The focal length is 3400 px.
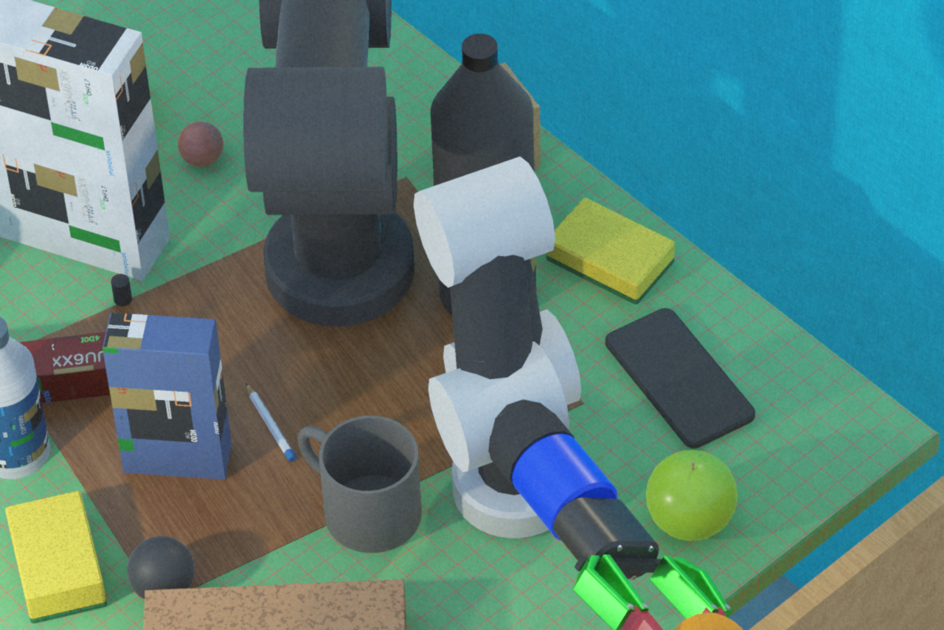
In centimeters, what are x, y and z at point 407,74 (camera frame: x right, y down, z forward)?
(-6.2, -23.0, 325.5)

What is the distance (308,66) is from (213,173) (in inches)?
14.62

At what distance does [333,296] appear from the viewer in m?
3.03

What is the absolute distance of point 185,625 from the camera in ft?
9.14

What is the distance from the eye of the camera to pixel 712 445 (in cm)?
295.4

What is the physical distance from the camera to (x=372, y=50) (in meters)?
3.28

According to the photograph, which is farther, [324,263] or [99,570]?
[324,263]

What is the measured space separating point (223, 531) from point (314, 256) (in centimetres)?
27.5

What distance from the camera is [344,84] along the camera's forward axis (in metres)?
2.78

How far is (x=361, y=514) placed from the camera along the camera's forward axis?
2.85 meters

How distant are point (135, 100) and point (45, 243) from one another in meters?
0.22

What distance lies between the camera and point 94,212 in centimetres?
304.6

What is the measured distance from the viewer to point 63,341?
3.00 meters

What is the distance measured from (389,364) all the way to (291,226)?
16.7cm

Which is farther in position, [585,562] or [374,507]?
[374,507]

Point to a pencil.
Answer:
[271, 424]

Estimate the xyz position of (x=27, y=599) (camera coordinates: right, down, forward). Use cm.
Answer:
(-36.9, 23.6, 282.2)

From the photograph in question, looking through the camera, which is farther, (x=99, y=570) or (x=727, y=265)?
(x=727, y=265)
